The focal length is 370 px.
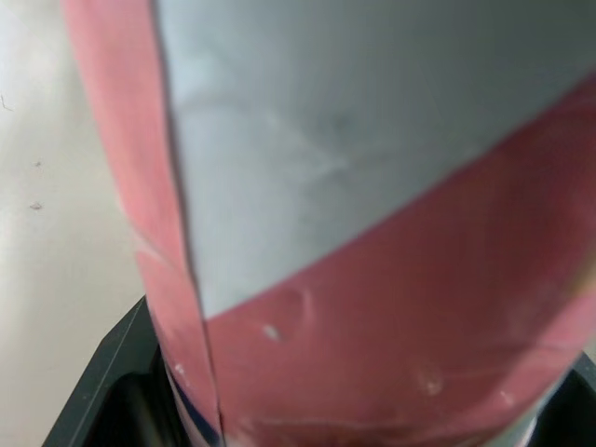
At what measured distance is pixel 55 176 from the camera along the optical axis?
0.131 metres

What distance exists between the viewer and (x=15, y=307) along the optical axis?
0.392 feet

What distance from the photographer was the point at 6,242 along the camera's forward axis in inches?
4.98

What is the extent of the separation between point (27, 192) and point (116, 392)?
105 millimetres

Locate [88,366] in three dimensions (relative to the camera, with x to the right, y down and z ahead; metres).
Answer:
(-0.042, 0.028, 0.071)

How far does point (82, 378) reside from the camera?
69mm

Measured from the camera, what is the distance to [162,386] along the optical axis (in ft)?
0.219

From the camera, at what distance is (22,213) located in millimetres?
129

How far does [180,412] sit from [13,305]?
0.087m

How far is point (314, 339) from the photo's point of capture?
0.240 feet

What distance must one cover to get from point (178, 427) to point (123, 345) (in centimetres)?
2.0

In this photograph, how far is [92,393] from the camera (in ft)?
0.204

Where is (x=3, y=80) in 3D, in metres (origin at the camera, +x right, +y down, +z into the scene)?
(-0.119, -0.057, 0.145)

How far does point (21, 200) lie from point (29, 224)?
0.010m

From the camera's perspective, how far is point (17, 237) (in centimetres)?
12.6

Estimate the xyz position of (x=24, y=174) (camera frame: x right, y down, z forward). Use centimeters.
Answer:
(-10.1, -1.8, 13.3)

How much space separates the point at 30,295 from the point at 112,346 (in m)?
0.071
